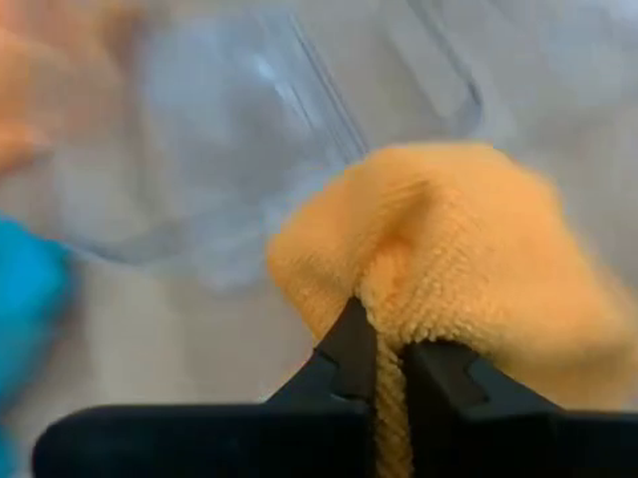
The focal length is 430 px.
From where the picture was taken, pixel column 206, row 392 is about 8.7 inches away.
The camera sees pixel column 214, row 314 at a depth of 9.3 inches.
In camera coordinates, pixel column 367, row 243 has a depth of 4.0 inches.
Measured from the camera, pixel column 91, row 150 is 11.2 inches away.
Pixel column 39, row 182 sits 10.9 inches from the camera.
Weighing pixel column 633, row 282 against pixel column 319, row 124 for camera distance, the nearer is pixel column 633, row 282.
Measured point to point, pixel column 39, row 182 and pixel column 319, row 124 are 7.0 inches apart.
